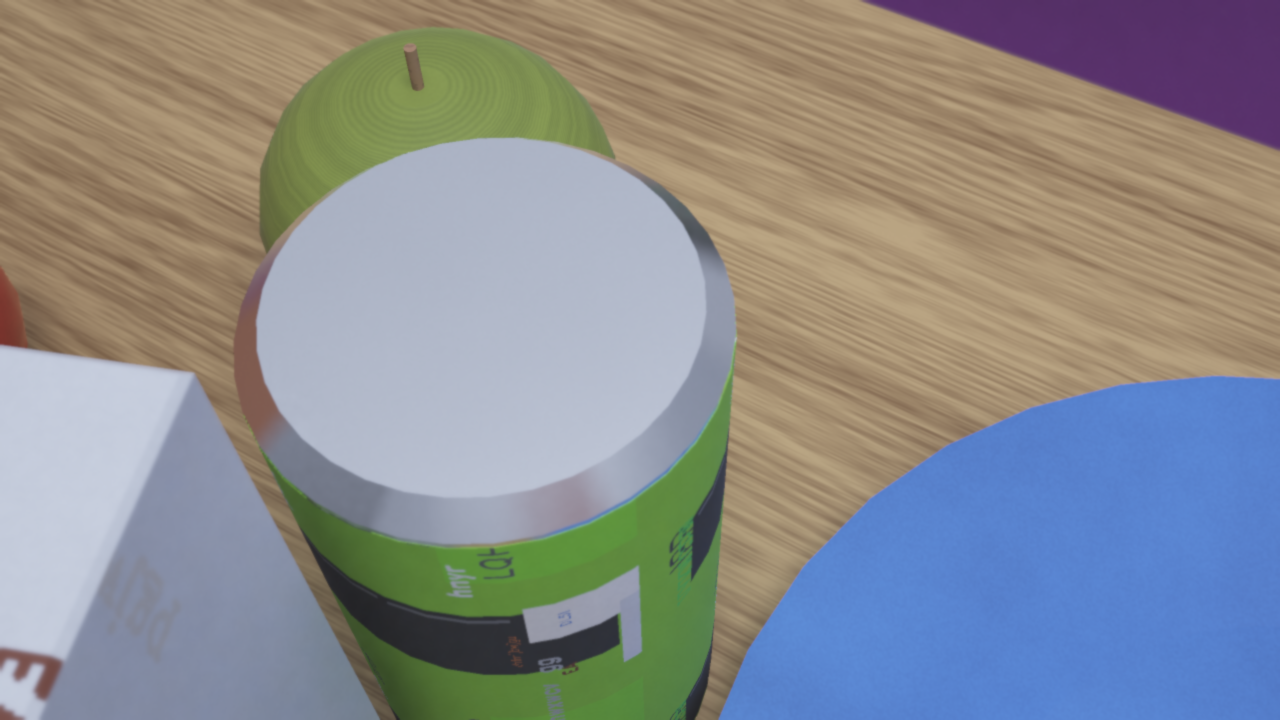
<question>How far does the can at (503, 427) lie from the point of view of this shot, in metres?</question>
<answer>0.156</answer>
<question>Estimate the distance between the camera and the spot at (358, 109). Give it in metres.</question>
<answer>0.257</answer>
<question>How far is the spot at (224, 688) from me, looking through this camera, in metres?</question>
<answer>0.129</answer>
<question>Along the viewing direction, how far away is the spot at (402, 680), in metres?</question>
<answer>0.201</answer>
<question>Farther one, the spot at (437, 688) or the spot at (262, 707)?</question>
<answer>spot at (437, 688)</answer>
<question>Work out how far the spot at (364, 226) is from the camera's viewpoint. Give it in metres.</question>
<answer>0.174</answer>
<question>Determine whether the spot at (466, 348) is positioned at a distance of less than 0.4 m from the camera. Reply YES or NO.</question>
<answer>YES.</answer>
